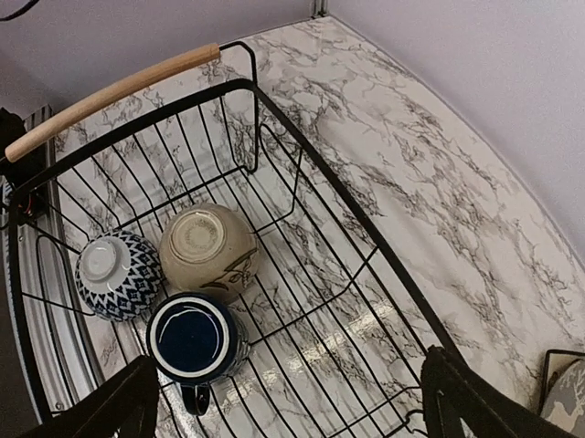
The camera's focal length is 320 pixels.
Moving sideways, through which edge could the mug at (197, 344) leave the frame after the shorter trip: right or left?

left

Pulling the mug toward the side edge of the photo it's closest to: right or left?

left

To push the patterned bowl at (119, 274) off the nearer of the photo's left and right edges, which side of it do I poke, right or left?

right

